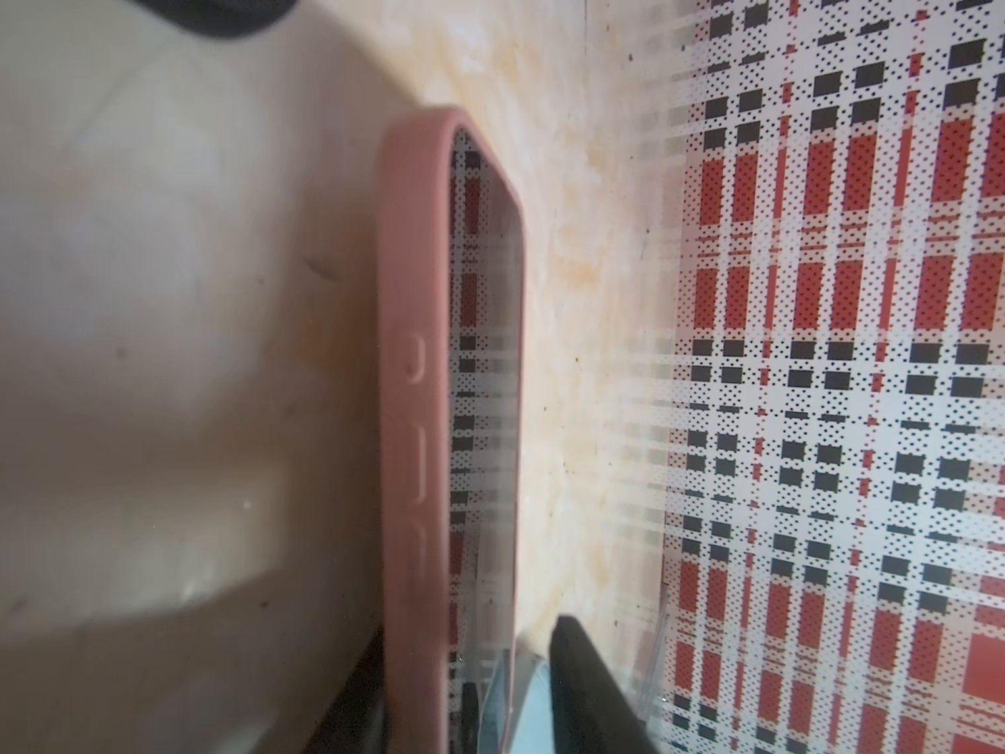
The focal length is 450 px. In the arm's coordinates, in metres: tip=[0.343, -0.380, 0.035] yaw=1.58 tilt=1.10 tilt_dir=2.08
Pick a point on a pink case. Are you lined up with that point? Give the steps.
Pink case: pixel (412, 410)
Where the gripper would land if it went straight down: (391, 620)
Gap right in the image: about -0.033 m, ignoring height (the point only appears right of the landing spot because of the viewpoint)
Gap up in the image: about 0.049 m
Image right, in the arm's axes = (cos(yaw), sin(yaw)) = (cos(1.58), sin(1.58)) = (-0.009, 1.000)
Image up, in the arm's axes = (-sin(yaw), cos(yaw)) = (-1.000, -0.009)
Move = gap right * image right + gap up * image up = -0.033 * (-0.009, 1.000) + 0.049 * (-1.000, -0.009) = (-0.049, -0.033) m
Target = tip + move = (0.343, -0.380) + (-0.049, -0.033) = (0.294, -0.413) m
Length of the move = sqrt((-0.049)^2 + (-0.033)^2) = 0.059 m
Lined up (within 0.02 m)? 0.059 >= 0.02, so no
